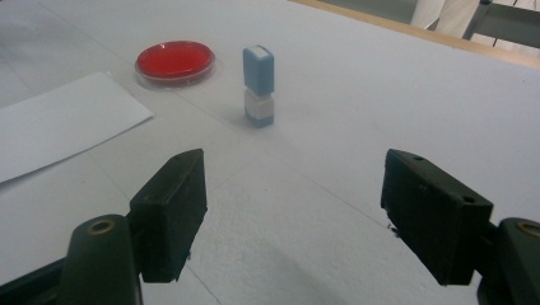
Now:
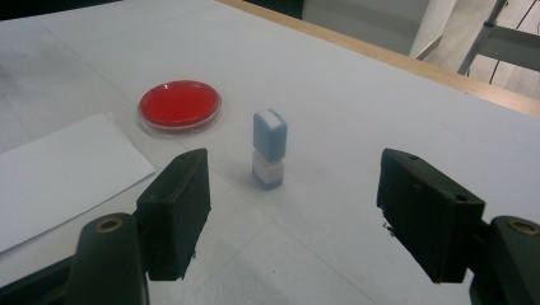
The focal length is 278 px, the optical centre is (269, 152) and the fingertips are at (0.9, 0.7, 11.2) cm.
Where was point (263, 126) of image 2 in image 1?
[251, 58]
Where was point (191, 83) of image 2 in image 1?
[186, 43]
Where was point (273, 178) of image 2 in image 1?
[263, 115]
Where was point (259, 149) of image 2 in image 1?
[249, 85]
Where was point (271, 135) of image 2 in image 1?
[259, 65]
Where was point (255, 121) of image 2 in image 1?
[244, 56]
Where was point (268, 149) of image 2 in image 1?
[257, 81]
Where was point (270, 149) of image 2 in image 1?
[259, 79]
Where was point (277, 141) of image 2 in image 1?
[265, 71]
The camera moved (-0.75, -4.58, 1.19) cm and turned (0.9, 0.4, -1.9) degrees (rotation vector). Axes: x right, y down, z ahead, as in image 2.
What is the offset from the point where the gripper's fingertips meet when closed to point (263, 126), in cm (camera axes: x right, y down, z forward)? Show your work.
In image 1: (251, 58)
Lens distortion: small
Without the rotation = (251, 58) rotated by (-0.9, -0.4, 1.9) degrees = (252, 62)
Parallax in y = 62 - 126 = -64 px
Pixels from centre = 62 - 152 = -90 px
Depth = (focal length * move down - pixels from centre * move ahead) / parallax = (278 * (-4.58) - (-90) * 1.19) / (-64) = (-1273.24 - (-107.1)) / (-64) = -1166.14 / (-64) = 18.2 cm
Right of the camera = (x - centre x) * depth / focal length = (263 - 269) * 18.2 / 278 = -0.4 cm
Down from the camera = (y - centre y) * depth / focal length = (126 - 152) * 18.2 / 278 = -1.7 cm
From the fingertips = (right, down, depth) - fingertips = (-0.4, -1.7, 18.2) - (0.9, 0.7, 11.2) = (-1.3, -2.4, 7.0) cm
Between the fingers? no
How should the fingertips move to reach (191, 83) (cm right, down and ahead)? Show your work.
In image 1: (186, 43)
Lens distortion: small
Without the rotation = (186, 43) rotated by (-0.9, -0.4, 1.9) degrees = (188, 45)
Parallax in y = 45 - 83 = -38 px
Pixels from centre = 45 - 152 = -107 px
Depth = (focal length * move down - pixels from centre * move ahead) / parallax = (278 * (-4.58) - (-107) * 1.19) / (-38) = (-1273.24 - (-127.33)) / (-38) = -1145.91 / (-38) = 30.2 cm
Right of the camera = (x - centre x) * depth / focal length = (191 - 269) * 30.2 / 278 = -8.5 cm
Down from the camera = (y - centre y) * depth / focal length = (83 - 152) * 30.2 / 278 = -7.5 cm
From the fingertips = (right, down, depth) - fingertips = (-8.5, -7.5, 30.2) - (0.9, 0.7, 11.2) = (-9.4, -8.2, 19.0) cm
Between the fingers? no
